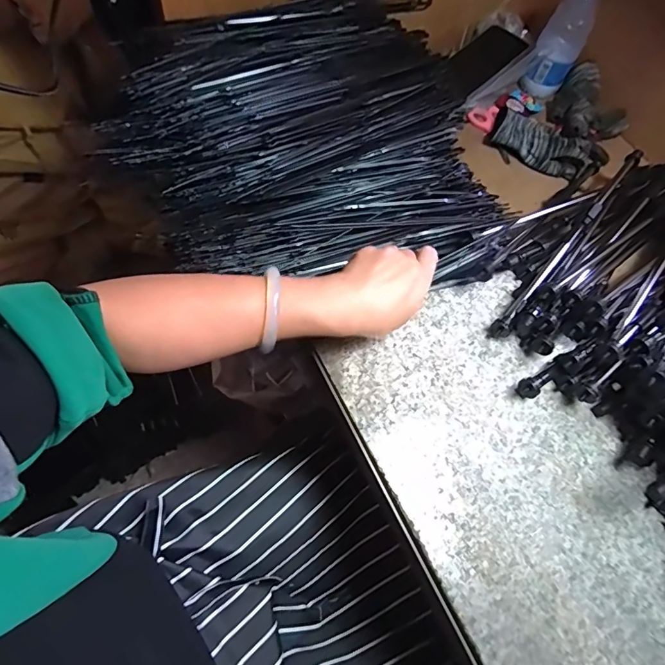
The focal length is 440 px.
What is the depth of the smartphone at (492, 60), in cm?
65.9
